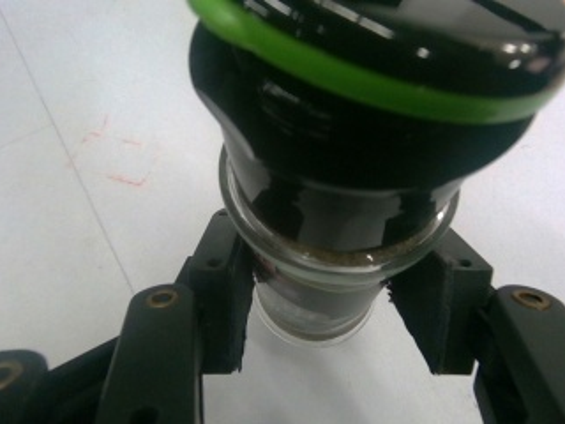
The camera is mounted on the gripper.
Between pixel (97, 136) and pixel (511, 216), the more distant from the lens is pixel (97, 136).
Between pixel (180, 177) and pixel (278, 235), the more distant from the lens is pixel (180, 177).
Between pixel (484, 181) and pixel (435, 295), the more distant from the lens is pixel (484, 181).
Measured from the camera, pixel (18, 244) is 173 millimetres away.
As the crow flies, pixel (97, 136) to pixel (435, 295) is 186 millimetres.
The actual distance between pixel (180, 177) and pixel (278, 235) is close to 134 millimetres.
Measured point to point, pixel (18, 244) and pixel (511, 216) are 224 millimetres apart.
